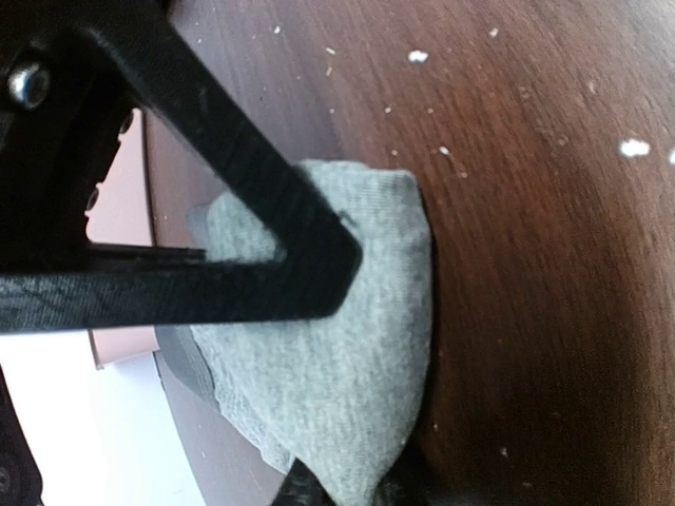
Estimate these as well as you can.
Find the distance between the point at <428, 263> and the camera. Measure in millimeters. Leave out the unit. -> 73
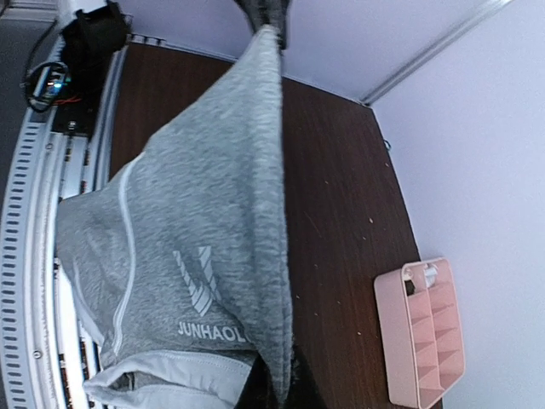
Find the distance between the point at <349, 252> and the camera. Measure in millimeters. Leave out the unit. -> 553
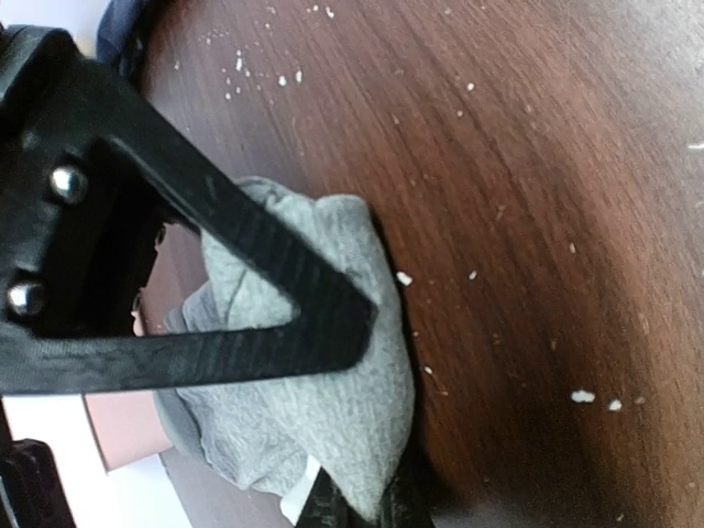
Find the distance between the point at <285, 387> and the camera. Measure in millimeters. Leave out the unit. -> 73
